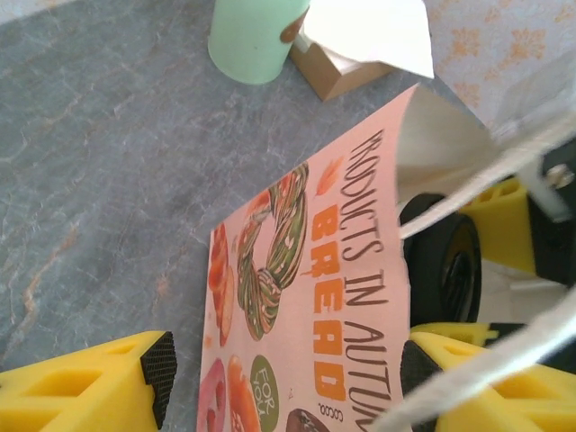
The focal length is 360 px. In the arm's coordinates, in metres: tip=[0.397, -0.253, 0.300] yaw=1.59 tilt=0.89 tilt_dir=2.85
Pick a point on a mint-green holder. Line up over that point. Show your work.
Mint-green holder: at (247, 49)
Where the gripper would land: (188, 356)
Offset right in the picture ≈ 0.030 m
Offset up in the picture ≈ 0.339 m
Picture right, in the arm's axes = (cos(yaw), sin(yaw)) = (cos(1.59), sin(1.59)) = (-0.019, 1.000)
Picture up, in the arm's axes = (-sin(yaw), cos(yaw)) = (-1.000, -0.019)
Move = offset right × picture right + offset up × picture up = 0.030 × (-0.019, 1.000) + 0.339 × (-1.000, -0.019) = (-0.340, 0.024) m
Goal = tip + move = (0.397, -0.253) + (-0.340, 0.024) = (0.057, -0.229) m
Distance to move = √((-0.340)² + 0.024²) = 0.341 m
Lined up before the move (within 0.02 m)? 0.341 ≥ 0.02, so no
